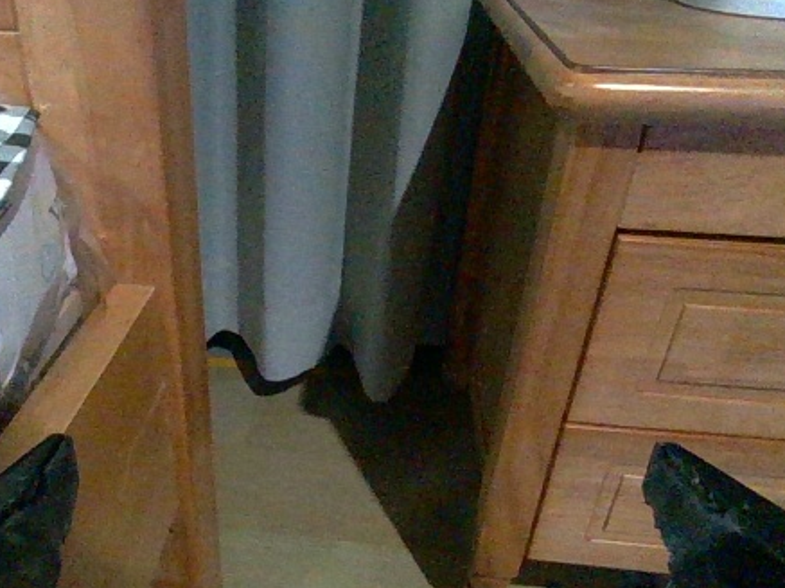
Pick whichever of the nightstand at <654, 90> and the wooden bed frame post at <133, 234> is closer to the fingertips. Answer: the wooden bed frame post
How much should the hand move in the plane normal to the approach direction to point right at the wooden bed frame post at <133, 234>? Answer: left by 87 mm; down by 72 mm
